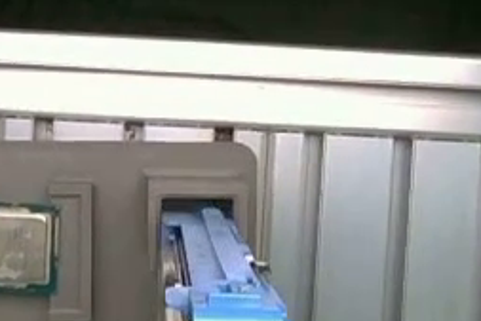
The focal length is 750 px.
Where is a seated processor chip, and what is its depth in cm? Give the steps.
Location: (16, 249)
Endpoints: (11, 292), (14, 205)
Apparent size = sqrt((14 - 11)**2 + (292 - 205)**2) = 87 px
Actual size ~ 3.6 cm
Depth = focal length * actual size / apparent size = 750 * 3.6 / 87 = 31.0 cm
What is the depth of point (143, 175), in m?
0.321
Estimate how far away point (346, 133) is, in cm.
32.9
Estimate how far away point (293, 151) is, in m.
0.328
